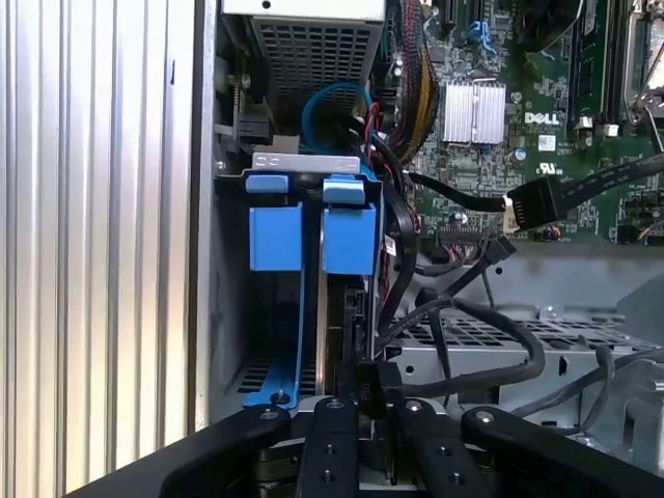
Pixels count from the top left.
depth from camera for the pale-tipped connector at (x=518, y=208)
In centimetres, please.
~12.9cm
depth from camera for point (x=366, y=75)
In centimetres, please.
~20.7cm
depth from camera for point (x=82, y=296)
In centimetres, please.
~32.2cm
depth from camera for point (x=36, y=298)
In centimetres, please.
~32.0cm
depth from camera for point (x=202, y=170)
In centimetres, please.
~15.4cm
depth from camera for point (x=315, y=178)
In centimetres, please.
~17.0cm
